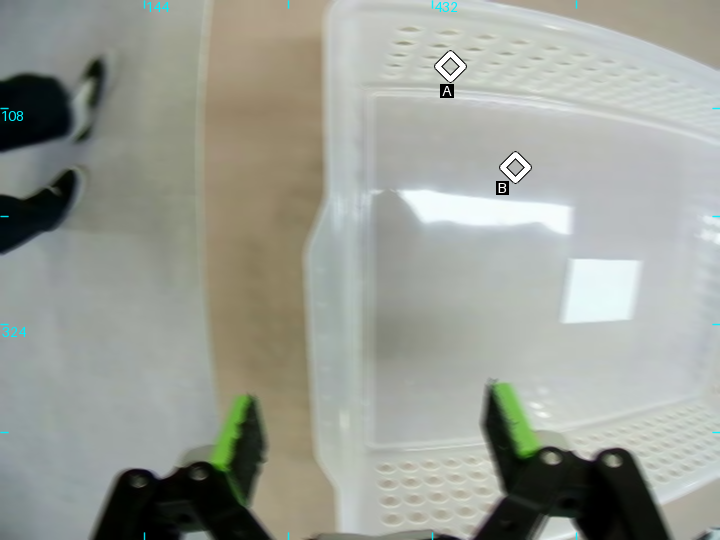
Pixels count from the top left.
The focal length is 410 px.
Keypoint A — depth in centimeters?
~13.8 cm
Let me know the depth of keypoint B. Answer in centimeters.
~18.4 cm
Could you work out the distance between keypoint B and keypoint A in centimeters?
~6.8 cm
